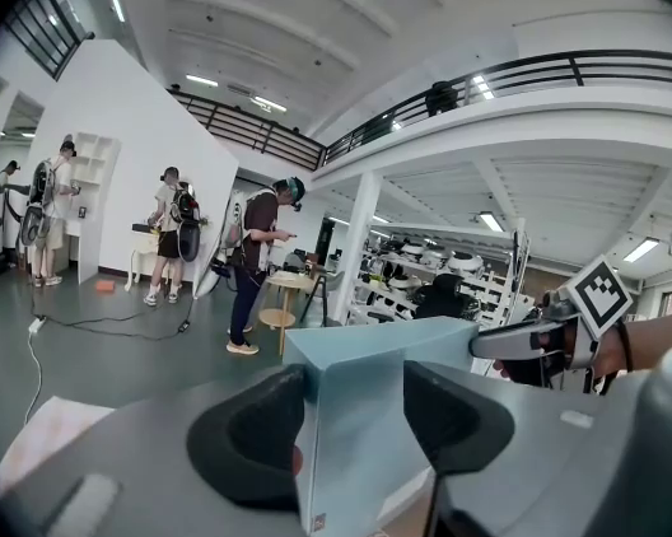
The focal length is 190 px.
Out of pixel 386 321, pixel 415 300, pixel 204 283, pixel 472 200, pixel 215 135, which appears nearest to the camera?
pixel 204 283

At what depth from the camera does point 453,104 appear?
1.830 m

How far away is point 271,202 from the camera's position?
136.2cm

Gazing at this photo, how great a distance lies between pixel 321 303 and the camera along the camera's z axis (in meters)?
3.615

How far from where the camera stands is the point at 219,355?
1.457 meters

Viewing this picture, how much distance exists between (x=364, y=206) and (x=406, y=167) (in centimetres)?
80.8

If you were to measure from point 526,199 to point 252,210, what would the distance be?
366.2cm

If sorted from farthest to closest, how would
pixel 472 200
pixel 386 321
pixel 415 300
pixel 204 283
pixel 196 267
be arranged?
pixel 472 200, pixel 196 267, pixel 415 300, pixel 386 321, pixel 204 283

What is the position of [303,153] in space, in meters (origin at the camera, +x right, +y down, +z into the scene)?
(-0.881, -2.967, 4.537)

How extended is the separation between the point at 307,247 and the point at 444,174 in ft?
15.047

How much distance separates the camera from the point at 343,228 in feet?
25.443

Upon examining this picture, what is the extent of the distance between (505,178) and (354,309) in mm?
2832

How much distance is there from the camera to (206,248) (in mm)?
2604

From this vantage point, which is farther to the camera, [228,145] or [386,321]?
[228,145]

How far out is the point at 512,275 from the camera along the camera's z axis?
1.070 metres

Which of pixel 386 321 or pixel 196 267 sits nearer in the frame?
pixel 386 321

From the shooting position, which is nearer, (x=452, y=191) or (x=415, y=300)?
(x=415, y=300)

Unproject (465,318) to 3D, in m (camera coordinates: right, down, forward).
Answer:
(1.181, 0.470, 1.508)

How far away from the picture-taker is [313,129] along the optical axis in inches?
245.80

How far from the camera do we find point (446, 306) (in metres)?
1.223

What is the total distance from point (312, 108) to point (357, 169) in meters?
5.255

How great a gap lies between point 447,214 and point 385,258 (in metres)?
3.081

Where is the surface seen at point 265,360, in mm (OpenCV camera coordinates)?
(-637, 814, 1579)
